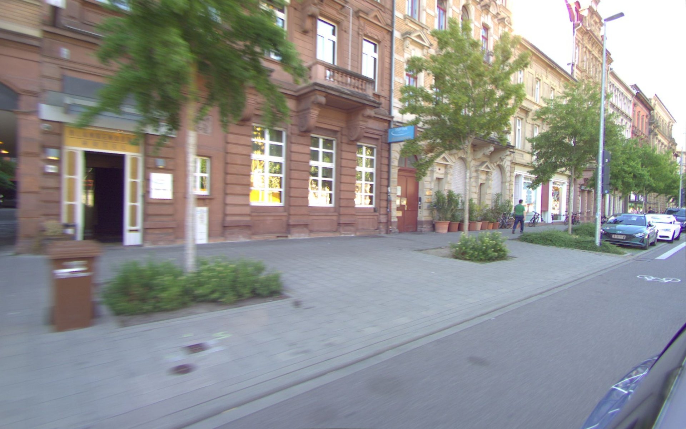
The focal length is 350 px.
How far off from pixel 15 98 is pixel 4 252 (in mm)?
3261

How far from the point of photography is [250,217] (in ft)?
37.6

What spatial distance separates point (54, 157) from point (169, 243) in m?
3.22

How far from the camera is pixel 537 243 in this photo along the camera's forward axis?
14.0 meters

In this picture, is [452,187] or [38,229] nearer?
[38,229]

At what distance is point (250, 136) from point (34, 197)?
615cm

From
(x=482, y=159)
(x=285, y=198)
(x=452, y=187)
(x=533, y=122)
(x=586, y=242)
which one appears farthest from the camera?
(x=533, y=122)

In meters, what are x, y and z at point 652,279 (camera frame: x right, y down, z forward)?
(7.08, 1.50, 8.00)

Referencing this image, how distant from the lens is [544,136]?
17.1 metres

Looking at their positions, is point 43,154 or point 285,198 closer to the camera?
point 43,154

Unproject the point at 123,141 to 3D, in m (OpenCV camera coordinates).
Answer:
(-5.66, -1.76, 9.31)

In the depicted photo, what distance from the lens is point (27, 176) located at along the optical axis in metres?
7.84

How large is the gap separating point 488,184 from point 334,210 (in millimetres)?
11920

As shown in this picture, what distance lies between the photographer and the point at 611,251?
12.6m

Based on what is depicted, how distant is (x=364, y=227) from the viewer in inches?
587

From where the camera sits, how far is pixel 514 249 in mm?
12032

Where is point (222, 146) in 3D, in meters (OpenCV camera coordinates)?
(-3.54, -1.89, 10.83)

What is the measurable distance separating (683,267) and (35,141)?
1661 centimetres

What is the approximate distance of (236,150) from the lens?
11.0 m

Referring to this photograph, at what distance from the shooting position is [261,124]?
625 centimetres

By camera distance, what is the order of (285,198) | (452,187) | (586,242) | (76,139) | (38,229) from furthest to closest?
(452,187) → (586,242) → (285,198) → (76,139) → (38,229)

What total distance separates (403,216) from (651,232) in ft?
33.4

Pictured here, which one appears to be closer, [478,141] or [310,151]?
[310,151]
